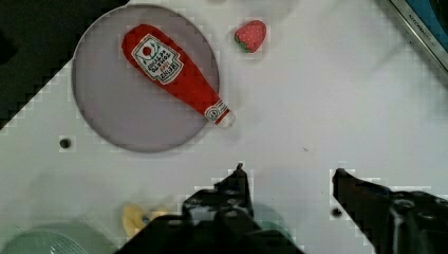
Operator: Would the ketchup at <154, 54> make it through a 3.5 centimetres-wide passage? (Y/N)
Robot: N
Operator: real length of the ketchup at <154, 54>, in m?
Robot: Approximately 0.211 metres
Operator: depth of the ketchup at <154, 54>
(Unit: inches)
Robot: Approximately 19.4 inches
